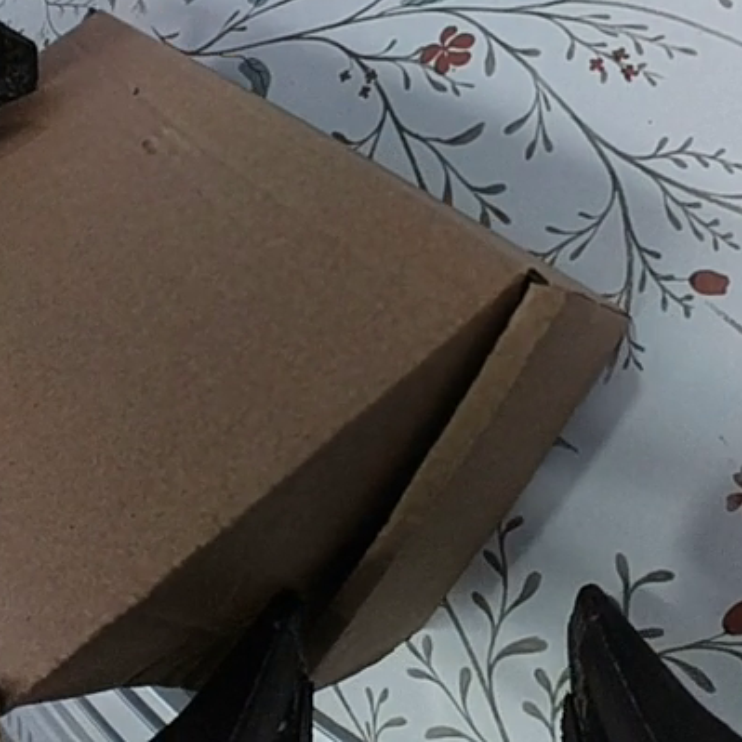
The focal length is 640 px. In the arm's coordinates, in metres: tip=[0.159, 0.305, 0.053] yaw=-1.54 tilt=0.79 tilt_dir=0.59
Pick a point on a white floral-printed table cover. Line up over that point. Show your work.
White floral-printed table cover: at (716, 77)
Where the gripper would land: (531, 563)
Error right in the image ~ 0.052 m
Error up in the image ~ 0.105 m
Image right, in the arm's axes = (cos(yaw), sin(yaw)) = (cos(-1.54), sin(-1.54)) = (0.031, -1.000)
Image up, in the arm's axes = (-sin(yaw), cos(yaw)) = (1.000, 0.031)
Move = error right * image right + error up * image up = 0.052 * (0.031, -1.000) + 0.105 * (1.000, 0.031) = (0.107, -0.049) m
Target = tip + move = (0.159, 0.305) + (0.107, -0.049) = (0.266, 0.256) m
Length of the move = sqrt(0.107**2 + (-0.049)**2) = 0.118 m
Already lined up (within 0.02 m)? 0.118 >= 0.02, so no
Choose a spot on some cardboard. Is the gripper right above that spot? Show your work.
Cardboard: at (172, 369)
Where the gripper would land: (531, 563)
Error right in the image ~ -0.022 m
Error up in the image ~ 0.040 m
Image right, in the arm's axes = (cos(yaw), sin(yaw)) = (cos(-1.54), sin(-1.54)) = (0.031, -1.000)
Image up, in the arm's axes = (-sin(yaw), cos(yaw)) = (1.000, 0.031)
Move = error right * image right + error up * image up = -0.022 * (0.031, -1.000) + 0.040 * (1.000, 0.031) = (0.039, 0.023) m
Target = tip + move = (0.159, 0.305) + (0.039, 0.023) = (0.198, 0.328) m
Length of the move = sqrt(0.039**2 + 0.023**2) = 0.045 m
Lined up (within 0.02 m)? 0.045 >= 0.02, so no
